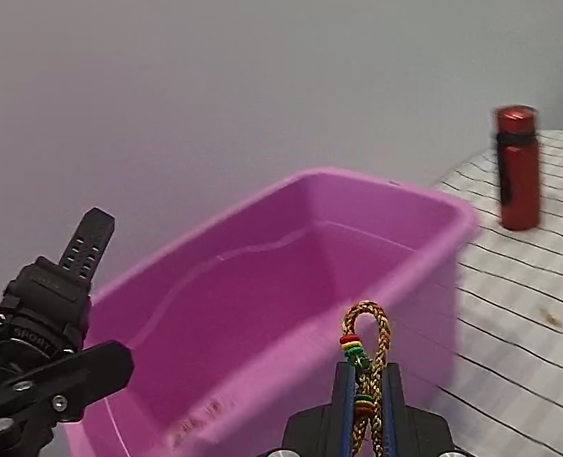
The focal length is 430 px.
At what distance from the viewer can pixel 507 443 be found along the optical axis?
12.41 inches

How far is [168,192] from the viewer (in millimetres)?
521

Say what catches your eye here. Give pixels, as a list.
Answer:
- braided cord bracelet (368, 363)

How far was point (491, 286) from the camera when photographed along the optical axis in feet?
1.65

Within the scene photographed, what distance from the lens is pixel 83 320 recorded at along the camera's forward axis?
14.6 cm

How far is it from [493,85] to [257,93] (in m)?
0.55

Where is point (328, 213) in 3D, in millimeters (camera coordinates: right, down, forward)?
(55, -17, 506)

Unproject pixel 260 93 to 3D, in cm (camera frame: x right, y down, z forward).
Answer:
(-3.2, -17.7, 55.2)

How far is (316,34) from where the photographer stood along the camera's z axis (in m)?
0.57

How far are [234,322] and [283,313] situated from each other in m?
0.07

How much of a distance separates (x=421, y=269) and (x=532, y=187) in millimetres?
385

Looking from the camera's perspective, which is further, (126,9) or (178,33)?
(178,33)

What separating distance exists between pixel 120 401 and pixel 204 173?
0.29 metres

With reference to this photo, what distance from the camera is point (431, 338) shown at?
34.4cm

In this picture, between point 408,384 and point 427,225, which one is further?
point 427,225

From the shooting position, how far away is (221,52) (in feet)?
1.66

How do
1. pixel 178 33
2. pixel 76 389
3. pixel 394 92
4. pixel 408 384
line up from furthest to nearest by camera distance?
pixel 394 92, pixel 178 33, pixel 408 384, pixel 76 389

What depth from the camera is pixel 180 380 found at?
0.46 m
